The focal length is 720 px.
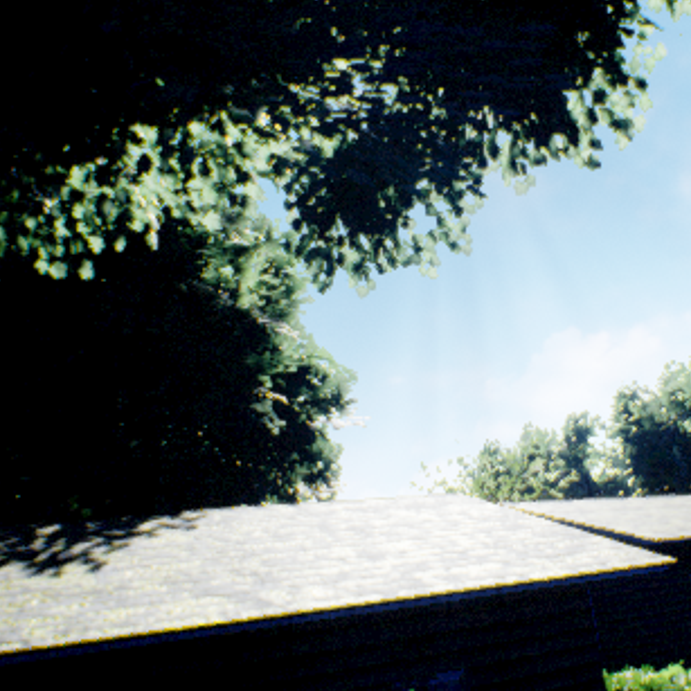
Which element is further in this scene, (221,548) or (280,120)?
(221,548)

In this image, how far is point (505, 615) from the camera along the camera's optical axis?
9699 millimetres

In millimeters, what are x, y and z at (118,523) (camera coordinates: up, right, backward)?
(-3033, -3731, -13266)

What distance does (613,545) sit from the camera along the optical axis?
33.3 feet

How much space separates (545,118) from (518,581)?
5943 mm

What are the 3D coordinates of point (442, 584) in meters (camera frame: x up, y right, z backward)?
(-2.84, 1.19, -8.55)

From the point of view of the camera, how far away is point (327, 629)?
9.09 m

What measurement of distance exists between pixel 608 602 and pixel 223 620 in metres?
15.7

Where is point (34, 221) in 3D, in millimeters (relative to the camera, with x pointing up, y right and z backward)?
(1714, -4159, -10866)

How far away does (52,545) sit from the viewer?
11568 mm

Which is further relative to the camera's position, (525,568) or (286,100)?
(525,568)

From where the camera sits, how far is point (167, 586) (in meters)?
9.01

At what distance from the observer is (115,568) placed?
10.0 meters

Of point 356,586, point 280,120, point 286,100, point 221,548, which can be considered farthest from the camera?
point 221,548

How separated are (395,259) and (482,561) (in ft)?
14.1

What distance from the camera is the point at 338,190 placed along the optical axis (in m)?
9.61

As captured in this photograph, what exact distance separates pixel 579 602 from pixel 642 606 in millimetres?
10476

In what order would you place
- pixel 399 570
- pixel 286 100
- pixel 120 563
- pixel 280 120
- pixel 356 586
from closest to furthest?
pixel 280 120, pixel 286 100, pixel 356 586, pixel 399 570, pixel 120 563

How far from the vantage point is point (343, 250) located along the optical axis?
11.1 meters

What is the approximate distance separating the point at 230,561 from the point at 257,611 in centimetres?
234

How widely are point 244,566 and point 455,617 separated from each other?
9.38 feet

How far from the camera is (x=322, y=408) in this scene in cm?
3151

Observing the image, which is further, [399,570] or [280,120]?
[399,570]
